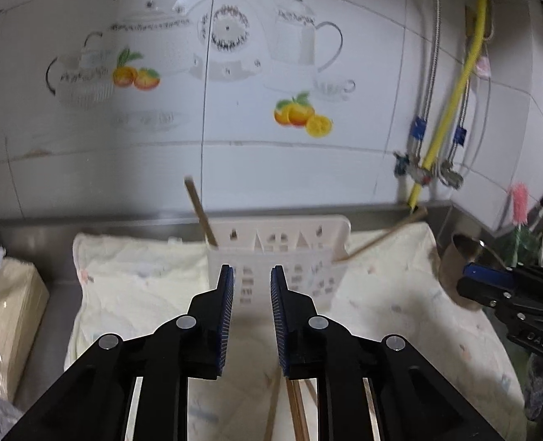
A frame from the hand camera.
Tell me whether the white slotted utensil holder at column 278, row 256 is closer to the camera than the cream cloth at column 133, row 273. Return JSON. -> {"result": true}
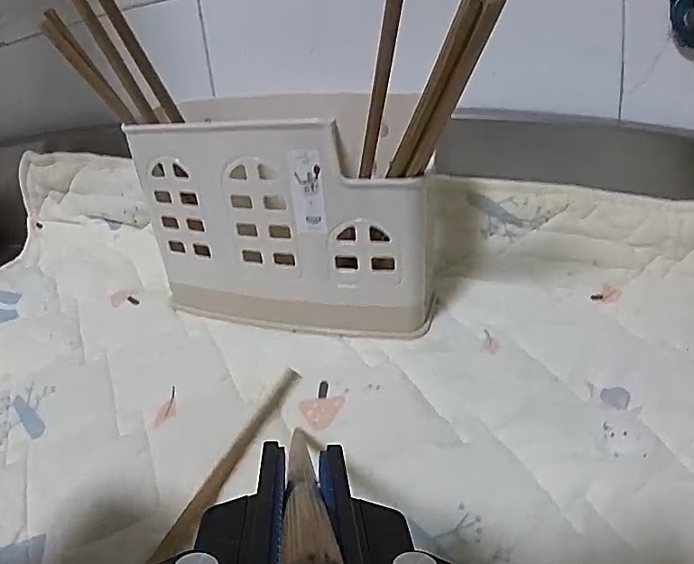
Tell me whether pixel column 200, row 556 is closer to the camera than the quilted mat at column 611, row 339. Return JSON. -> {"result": true}
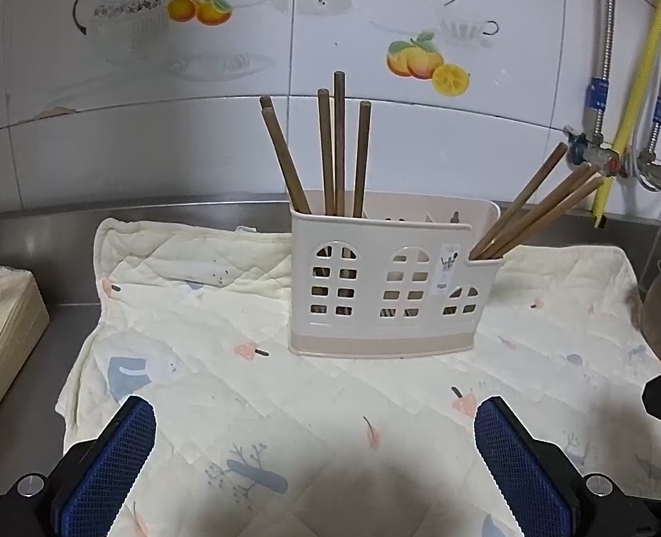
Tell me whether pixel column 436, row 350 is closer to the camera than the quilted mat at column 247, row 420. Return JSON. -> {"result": false}
